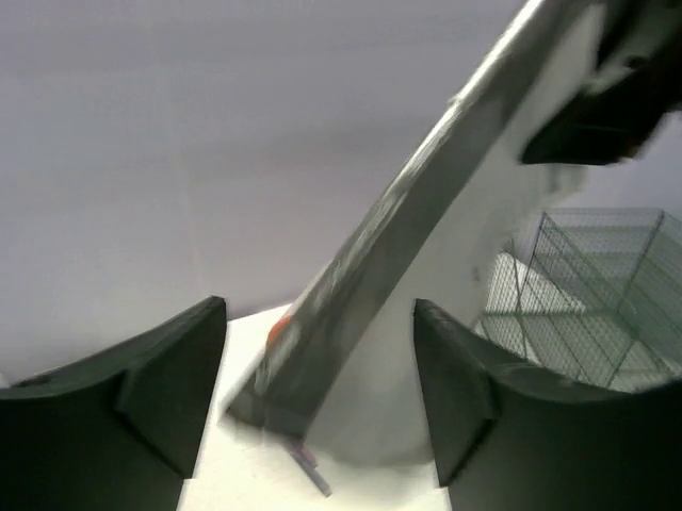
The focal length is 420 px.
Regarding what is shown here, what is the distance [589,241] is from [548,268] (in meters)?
0.130

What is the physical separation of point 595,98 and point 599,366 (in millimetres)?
696

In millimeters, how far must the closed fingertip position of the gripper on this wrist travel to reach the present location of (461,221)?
116

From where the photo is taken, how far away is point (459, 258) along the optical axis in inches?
9.56

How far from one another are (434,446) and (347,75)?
749 millimetres

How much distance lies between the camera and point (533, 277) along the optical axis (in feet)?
3.344

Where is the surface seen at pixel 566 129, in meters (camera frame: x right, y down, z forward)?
(0.141, -0.079, 0.250)

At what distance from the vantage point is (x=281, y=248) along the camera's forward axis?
0.885 m

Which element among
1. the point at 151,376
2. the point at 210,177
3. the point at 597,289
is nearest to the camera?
the point at 151,376

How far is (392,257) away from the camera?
0.636ft

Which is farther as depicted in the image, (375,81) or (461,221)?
(375,81)

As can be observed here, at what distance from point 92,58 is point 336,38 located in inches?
15.12

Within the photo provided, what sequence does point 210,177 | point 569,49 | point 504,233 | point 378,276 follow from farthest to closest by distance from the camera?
point 210,177 → point 504,233 → point 569,49 → point 378,276

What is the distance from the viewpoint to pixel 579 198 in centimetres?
93.4

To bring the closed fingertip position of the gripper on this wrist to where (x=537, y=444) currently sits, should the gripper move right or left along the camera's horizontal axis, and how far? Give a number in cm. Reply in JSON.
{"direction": "right", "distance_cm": 3.4}

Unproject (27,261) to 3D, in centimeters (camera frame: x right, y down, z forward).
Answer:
(-50.7, 0.3, 68.6)

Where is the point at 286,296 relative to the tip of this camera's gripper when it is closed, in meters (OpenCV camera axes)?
(-0.101, 0.067, 0.803)

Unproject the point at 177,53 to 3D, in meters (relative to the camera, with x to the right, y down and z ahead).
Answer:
(-0.237, -0.314, 0.632)

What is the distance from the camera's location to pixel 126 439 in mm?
80

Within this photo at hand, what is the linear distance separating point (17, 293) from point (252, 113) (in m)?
0.504

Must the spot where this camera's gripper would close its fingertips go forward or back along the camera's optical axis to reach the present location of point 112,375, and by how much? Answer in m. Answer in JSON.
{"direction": "back", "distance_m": 0.071}

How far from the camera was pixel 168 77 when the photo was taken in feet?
2.109

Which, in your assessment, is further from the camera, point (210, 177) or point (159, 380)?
point (210, 177)

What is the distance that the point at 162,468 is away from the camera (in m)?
0.097

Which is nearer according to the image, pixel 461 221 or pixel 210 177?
pixel 461 221

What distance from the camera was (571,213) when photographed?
95.6 cm

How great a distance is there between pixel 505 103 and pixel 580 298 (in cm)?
89.9
